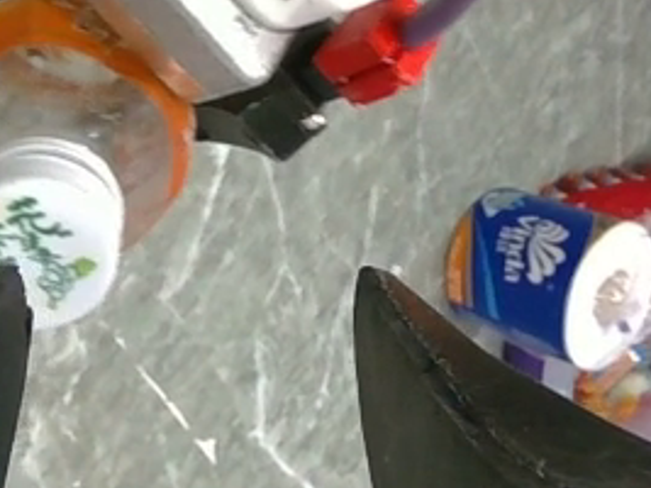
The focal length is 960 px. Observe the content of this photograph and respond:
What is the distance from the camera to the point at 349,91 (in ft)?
0.661

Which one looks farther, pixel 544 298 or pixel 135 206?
pixel 544 298

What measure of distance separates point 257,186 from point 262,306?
3.09 inches

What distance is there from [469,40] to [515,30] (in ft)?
0.160

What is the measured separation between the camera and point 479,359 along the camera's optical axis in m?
0.107

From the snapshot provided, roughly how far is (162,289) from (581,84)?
0.393 m

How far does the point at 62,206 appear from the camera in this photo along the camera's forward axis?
6.33 inches

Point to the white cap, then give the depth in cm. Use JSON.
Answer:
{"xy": [32, 240], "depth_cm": 16.3}

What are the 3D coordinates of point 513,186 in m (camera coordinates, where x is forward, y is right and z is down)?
(0.737, 0.139, -0.044)

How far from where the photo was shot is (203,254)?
1.829 ft

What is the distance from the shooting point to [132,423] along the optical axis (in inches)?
21.90

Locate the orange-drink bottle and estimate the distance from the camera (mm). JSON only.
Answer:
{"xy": [62, 111], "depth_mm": 186}

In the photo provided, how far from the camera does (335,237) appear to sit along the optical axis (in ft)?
2.052

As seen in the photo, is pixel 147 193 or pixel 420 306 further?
pixel 147 193

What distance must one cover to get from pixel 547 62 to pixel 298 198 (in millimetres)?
247

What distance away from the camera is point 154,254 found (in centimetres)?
53.4

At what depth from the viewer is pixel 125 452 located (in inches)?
21.96

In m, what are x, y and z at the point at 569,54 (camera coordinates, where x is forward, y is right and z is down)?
(0.739, 0.183, -0.144)

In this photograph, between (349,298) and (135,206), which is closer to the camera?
(135,206)
